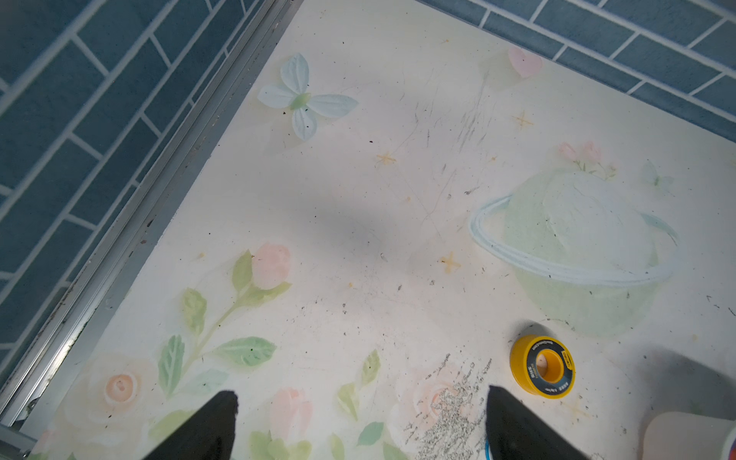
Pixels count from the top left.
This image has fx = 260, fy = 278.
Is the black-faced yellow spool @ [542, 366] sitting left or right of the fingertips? Right.
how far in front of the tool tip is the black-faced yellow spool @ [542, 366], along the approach 11.9 cm.
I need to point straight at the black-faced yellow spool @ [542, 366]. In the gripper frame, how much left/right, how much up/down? 18.6 cm right, 13.2 cm down.
